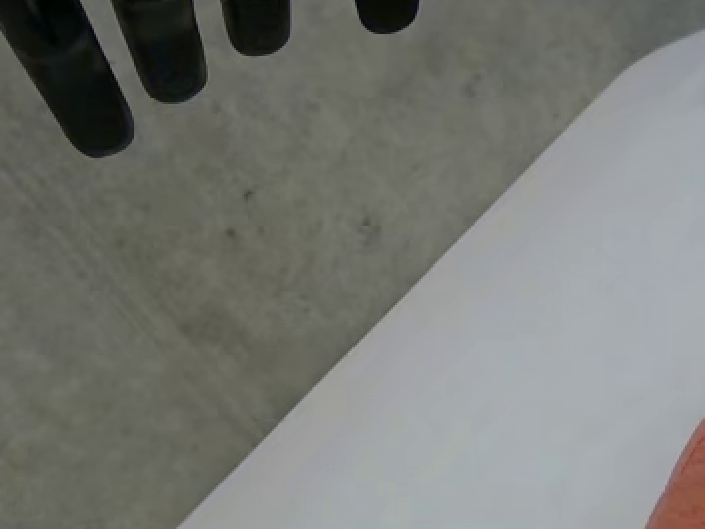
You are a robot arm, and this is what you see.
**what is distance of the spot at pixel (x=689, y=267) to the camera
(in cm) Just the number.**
43.7

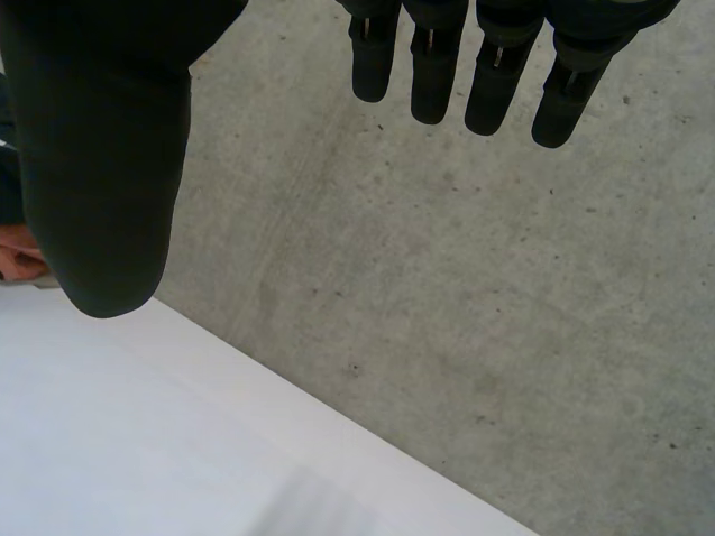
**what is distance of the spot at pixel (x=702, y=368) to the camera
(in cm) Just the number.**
58.7

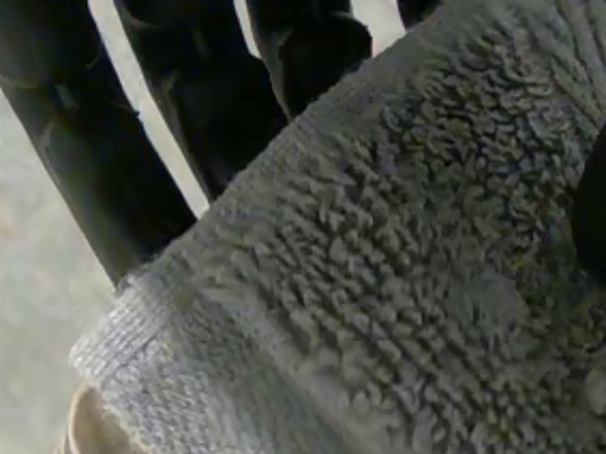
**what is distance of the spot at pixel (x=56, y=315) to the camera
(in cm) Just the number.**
58.8

